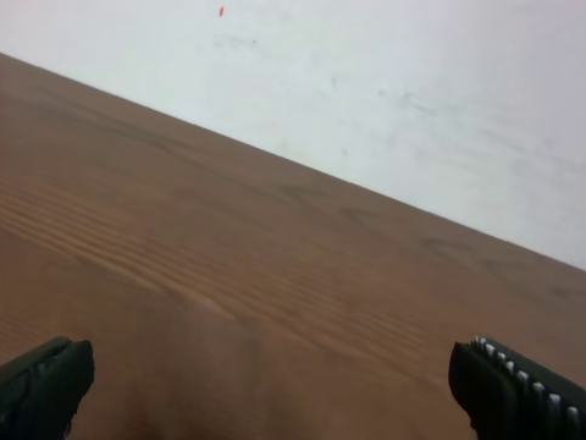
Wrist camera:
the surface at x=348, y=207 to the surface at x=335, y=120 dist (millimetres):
126
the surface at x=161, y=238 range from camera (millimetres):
368
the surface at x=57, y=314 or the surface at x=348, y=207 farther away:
surface at x=348, y=207
